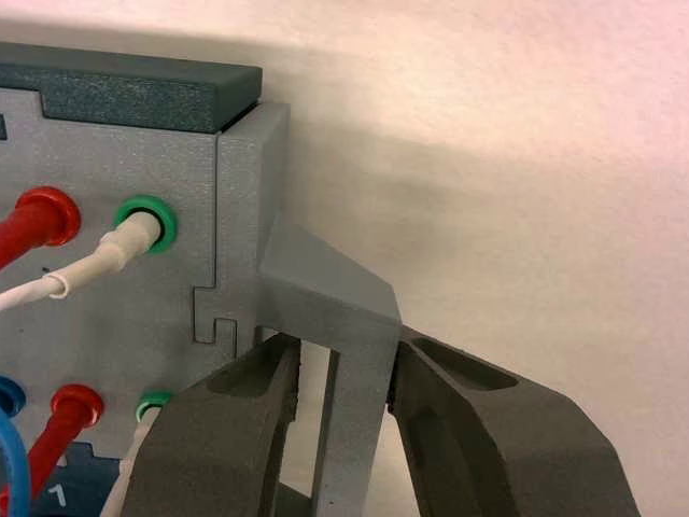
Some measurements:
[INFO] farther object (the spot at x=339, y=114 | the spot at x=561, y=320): The spot at x=561, y=320
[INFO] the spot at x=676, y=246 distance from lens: 8.2 inches
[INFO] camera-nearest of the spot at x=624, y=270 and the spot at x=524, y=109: The spot at x=524, y=109
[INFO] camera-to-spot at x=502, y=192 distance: 7.7 inches
